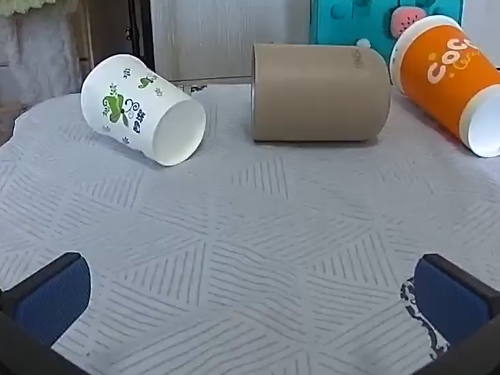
Is it wrong to say that the white floral paper cup @ (142,110) sits right of the tan cup @ (318,92) from the camera's point of view?
yes
If a divider is placed between the white floral paper cup @ (142,110) and the tan cup @ (318,92), on which side of it in the image does the tan cup @ (318,92) end up, left or right?
right
